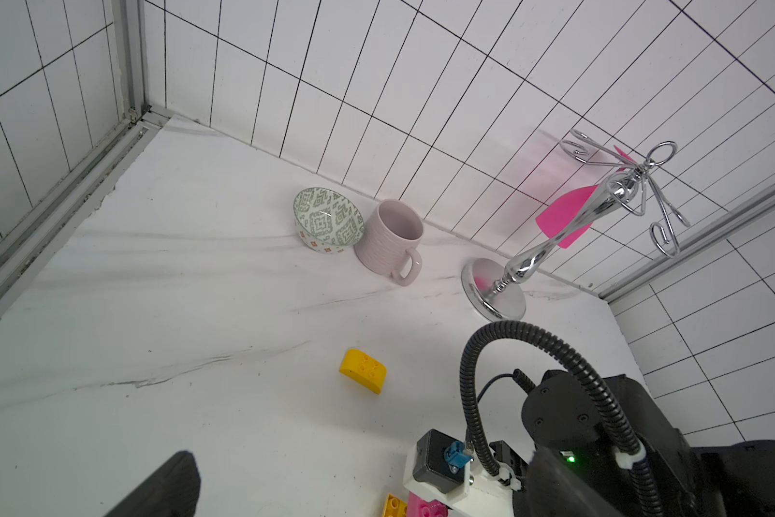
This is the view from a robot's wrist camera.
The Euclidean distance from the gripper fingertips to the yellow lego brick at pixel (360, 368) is 34 cm.
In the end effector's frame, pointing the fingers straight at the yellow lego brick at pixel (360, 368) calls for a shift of 1 cm right and 20 cm down.
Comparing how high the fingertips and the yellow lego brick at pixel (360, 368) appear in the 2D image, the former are lower.
